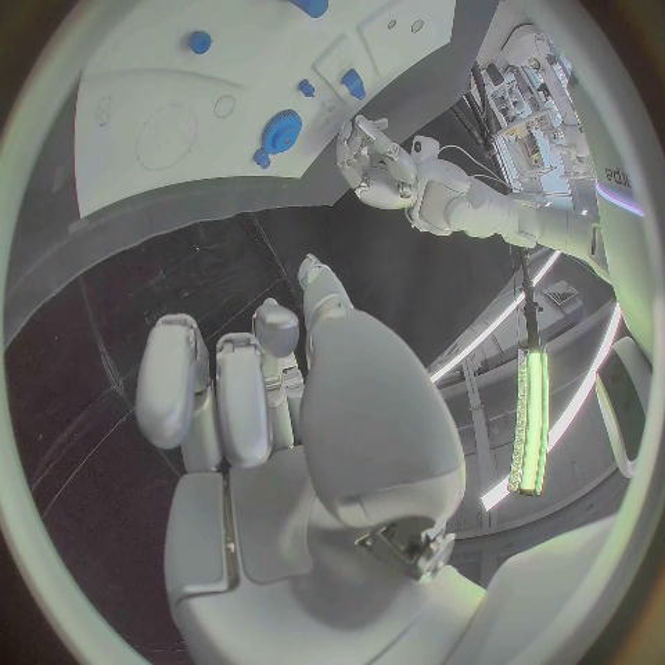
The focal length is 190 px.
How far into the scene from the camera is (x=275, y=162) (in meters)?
0.264

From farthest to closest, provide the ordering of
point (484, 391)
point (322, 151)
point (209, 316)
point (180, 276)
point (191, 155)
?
point (484, 391), point (209, 316), point (180, 276), point (322, 151), point (191, 155)

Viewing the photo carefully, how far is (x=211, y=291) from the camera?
0.657 meters

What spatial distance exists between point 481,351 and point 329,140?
3.029 meters

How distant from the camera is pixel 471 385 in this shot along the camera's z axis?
1.964m

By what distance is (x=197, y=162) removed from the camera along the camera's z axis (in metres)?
0.154

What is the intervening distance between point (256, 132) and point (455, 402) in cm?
295.7

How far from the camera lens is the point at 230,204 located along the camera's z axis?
279mm

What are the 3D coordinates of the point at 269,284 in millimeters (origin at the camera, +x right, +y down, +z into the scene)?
(-276, -182, 869)

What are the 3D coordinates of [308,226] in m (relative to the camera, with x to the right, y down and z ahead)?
(-0.081, -0.378, 0.785)

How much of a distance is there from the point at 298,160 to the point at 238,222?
0.528 m

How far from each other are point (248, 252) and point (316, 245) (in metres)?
0.310

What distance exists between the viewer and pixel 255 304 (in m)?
0.799

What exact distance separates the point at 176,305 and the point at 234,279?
0.260 meters

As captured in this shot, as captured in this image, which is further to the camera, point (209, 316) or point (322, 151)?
point (209, 316)

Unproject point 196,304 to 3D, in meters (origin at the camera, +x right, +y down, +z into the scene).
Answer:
(-0.502, -0.085, 0.613)

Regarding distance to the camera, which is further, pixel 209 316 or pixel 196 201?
pixel 209 316

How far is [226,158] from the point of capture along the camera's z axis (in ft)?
0.605

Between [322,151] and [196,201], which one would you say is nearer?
[196,201]

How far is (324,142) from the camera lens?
293mm

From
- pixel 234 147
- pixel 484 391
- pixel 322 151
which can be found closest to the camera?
pixel 234 147

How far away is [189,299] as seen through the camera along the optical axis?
588 mm

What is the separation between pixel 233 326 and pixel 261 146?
25.36 inches
